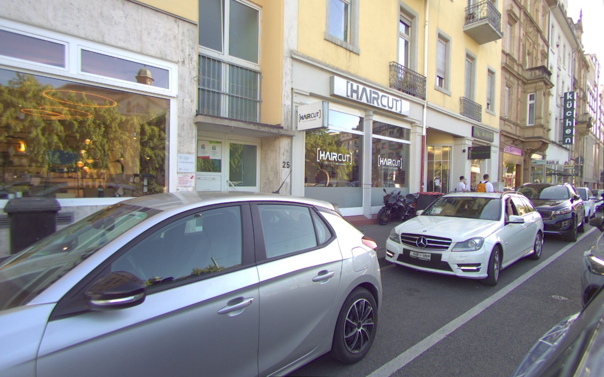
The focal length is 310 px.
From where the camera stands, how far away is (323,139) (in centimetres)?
1600

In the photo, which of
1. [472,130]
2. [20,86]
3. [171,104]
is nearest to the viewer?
[171,104]

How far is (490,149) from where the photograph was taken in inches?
693

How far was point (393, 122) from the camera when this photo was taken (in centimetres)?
1129

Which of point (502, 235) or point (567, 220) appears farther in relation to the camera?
point (567, 220)

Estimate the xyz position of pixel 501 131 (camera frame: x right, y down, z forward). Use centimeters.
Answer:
(1187, -301, 1818)

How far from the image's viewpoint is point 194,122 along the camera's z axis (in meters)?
6.24

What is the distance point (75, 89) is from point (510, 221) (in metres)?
8.12

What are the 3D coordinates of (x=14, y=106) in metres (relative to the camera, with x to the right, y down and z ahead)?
(-10.74, -2.84, 11.84)

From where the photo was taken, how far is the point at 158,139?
23.4ft

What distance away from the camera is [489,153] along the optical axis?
1470 cm

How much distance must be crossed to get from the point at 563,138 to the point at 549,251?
30.4 meters

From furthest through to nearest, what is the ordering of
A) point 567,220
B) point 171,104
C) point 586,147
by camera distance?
1. point 586,147
2. point 567,220
3. point 171,104

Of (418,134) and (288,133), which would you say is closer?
(288,133)

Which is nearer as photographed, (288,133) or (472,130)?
(288,133)

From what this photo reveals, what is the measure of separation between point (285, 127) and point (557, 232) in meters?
8.21

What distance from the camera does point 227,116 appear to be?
6.48m

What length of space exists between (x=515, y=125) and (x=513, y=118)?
104 cm

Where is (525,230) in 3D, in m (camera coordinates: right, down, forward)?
(4.24, 0.81, 5.82)

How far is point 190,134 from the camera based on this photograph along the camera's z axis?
619cm

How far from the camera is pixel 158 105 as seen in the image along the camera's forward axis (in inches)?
282

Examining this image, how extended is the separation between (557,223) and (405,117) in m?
5.53

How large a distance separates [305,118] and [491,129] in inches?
539
